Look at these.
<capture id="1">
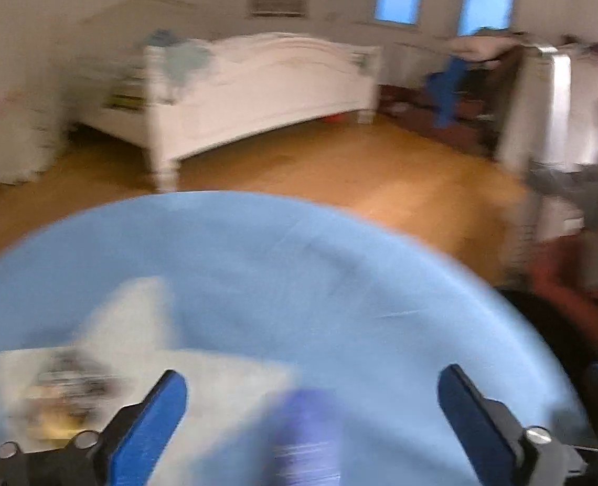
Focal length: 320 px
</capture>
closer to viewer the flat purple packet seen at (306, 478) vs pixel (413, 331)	flat purple packet seen at (306, 478)
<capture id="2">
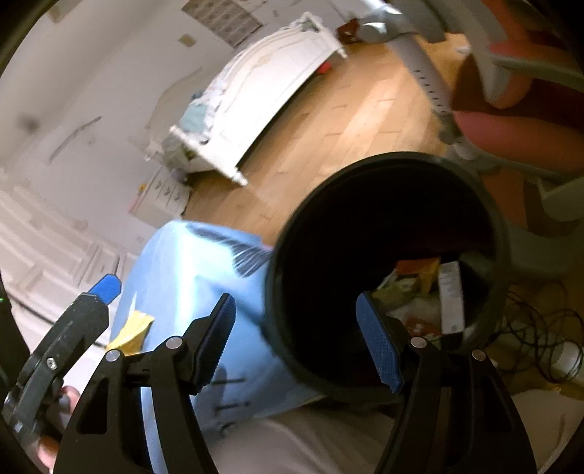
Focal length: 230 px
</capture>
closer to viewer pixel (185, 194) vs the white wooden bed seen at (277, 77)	white wooden bed seen at (277, 77)
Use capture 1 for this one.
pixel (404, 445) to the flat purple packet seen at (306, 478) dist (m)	0.06
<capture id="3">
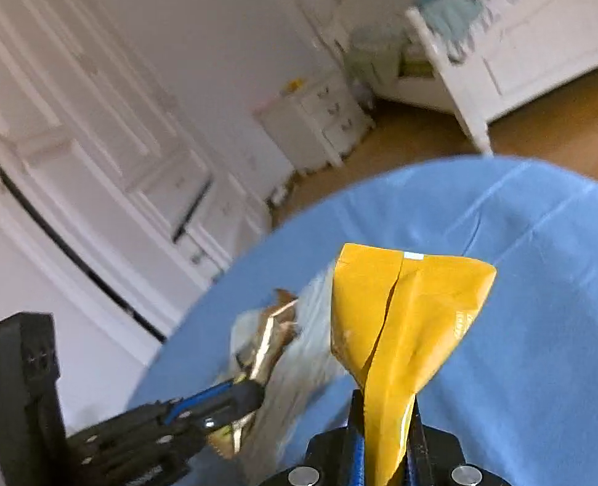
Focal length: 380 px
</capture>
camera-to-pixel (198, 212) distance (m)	1.38
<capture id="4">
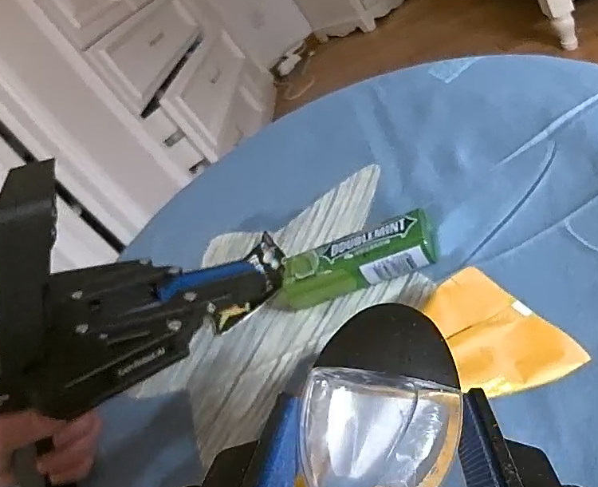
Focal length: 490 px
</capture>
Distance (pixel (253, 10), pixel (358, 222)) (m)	2.55
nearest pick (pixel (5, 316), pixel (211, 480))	pixel (211, 480)
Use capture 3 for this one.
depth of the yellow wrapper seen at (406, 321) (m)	0.10
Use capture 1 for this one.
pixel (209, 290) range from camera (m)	0.22
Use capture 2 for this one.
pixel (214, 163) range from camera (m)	1.44
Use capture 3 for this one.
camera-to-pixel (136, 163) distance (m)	1.33
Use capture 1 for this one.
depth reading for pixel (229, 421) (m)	0.15
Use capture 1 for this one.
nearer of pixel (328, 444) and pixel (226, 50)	pixel (328, 444)
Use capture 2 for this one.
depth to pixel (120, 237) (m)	2.10
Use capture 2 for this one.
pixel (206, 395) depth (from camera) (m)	0.14
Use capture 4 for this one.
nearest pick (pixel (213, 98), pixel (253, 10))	pixel (213, 98)
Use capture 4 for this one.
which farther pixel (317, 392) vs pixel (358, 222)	pixel (358, 222)
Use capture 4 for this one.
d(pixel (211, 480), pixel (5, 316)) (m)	0.16
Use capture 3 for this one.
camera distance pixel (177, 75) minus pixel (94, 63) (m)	1.00
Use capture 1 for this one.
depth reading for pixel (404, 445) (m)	0.14
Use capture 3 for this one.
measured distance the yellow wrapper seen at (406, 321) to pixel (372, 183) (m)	0.34
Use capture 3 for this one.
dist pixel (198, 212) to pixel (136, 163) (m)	0.31
